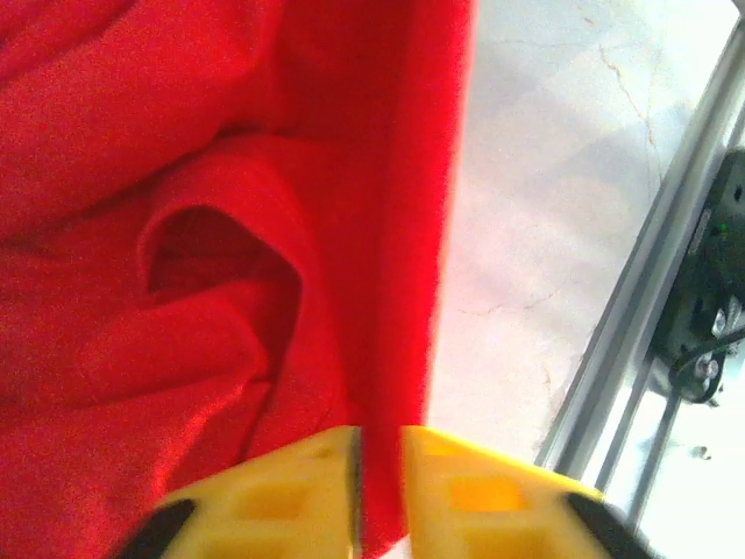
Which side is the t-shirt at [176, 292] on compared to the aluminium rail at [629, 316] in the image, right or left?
Left.
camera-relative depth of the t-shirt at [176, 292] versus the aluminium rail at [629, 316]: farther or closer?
Closer.
